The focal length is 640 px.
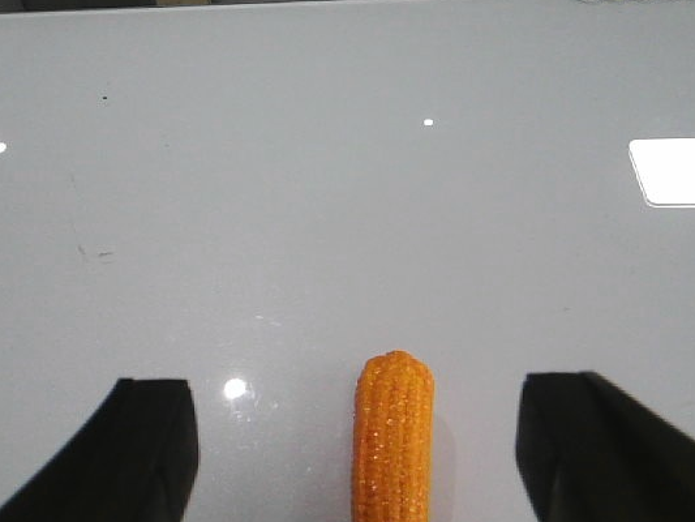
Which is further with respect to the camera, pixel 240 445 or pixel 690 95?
pixel 690 95

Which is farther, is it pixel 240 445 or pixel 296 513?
pixel 240 445

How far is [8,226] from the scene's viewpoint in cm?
53.7

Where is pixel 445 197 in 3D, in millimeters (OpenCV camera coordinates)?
(81, -53, 533)

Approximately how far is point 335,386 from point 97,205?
275 mm

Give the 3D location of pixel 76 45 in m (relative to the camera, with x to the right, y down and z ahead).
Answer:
(-0.308, -0.245, 0.729)

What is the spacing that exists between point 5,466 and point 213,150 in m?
0.311

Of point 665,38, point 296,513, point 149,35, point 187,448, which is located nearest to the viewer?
point 187,448

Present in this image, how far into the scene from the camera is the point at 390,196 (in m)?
0.537

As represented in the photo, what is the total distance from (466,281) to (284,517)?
0.207 metres

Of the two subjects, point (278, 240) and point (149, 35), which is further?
point (149, 35)

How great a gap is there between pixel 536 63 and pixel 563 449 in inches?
24.68

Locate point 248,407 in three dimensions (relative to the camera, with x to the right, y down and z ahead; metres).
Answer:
(-0.064, 0.094, 0.415)

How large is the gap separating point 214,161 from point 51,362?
22.5 cm

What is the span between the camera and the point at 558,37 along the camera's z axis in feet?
2.243

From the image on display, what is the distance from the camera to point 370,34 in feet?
2.325

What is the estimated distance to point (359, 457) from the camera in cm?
34.7

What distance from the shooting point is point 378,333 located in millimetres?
447

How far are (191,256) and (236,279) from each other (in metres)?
0.047

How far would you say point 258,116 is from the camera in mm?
622

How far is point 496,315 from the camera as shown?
452 millimetres

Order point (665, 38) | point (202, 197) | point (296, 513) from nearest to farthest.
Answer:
point (296, 513) → point (202, 197) → point (665, 38)

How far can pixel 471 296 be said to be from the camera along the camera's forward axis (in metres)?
0.464
